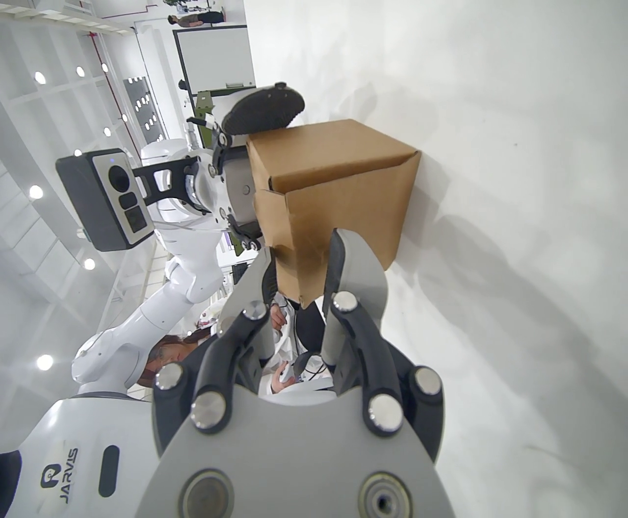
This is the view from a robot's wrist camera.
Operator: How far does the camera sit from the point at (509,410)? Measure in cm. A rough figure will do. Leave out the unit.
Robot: 10
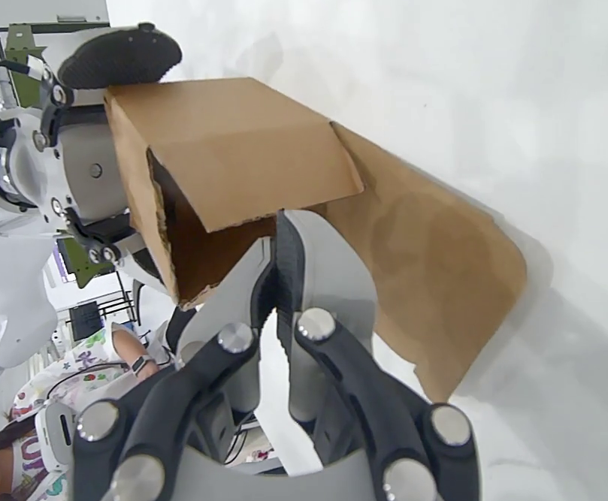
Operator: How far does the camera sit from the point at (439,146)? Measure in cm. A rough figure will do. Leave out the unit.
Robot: 11
